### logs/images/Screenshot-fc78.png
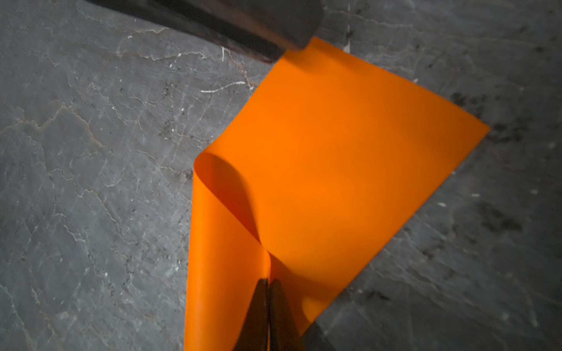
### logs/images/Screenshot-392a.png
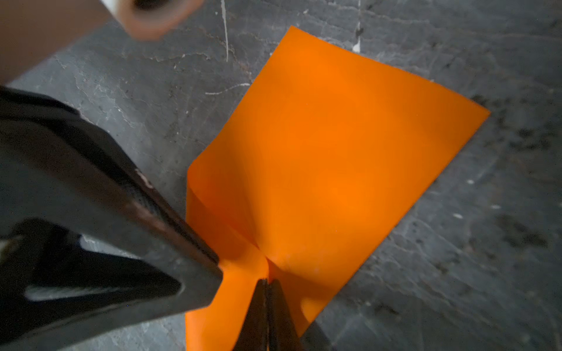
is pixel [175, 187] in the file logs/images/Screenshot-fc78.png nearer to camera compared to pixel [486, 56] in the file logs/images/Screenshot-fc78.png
no
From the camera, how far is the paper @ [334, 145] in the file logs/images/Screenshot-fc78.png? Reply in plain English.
Around 95 mm.
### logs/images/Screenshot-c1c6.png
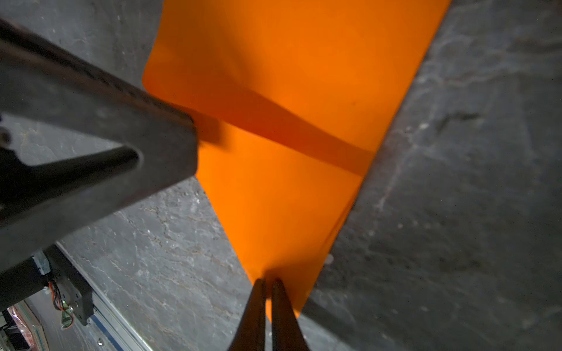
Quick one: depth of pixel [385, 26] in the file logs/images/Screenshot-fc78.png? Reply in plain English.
Approximately 99 mm.
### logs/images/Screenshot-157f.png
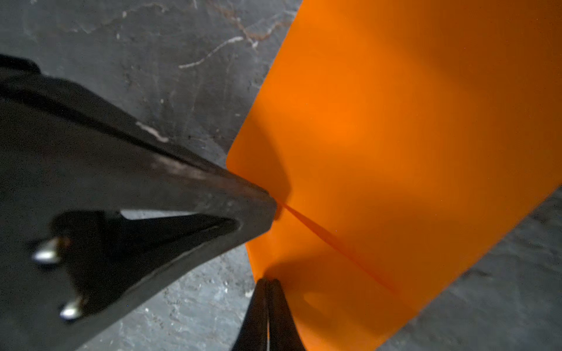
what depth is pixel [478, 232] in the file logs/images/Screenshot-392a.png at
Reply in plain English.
73 mm, roughly.
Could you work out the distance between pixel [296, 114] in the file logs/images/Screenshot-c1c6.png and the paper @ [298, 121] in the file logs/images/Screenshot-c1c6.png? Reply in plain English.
I get 2 mm.
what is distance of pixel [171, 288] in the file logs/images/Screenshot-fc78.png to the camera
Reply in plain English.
That's 117 mm.
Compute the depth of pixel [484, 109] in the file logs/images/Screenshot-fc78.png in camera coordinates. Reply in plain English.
I'd estimate 81 mm.
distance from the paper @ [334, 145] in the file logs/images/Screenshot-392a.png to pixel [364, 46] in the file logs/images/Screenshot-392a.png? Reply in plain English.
About 49 mm, straight-line.
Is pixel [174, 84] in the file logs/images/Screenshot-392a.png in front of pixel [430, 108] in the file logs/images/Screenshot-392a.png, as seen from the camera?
no
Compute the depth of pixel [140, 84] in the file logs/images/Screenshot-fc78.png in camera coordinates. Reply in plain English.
Close to 153 mm.
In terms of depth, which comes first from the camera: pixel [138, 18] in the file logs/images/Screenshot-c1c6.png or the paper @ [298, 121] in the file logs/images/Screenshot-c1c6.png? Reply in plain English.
The paper @ [298, 121] in the file logs/images/Screenshot-c1c6.png is in front.
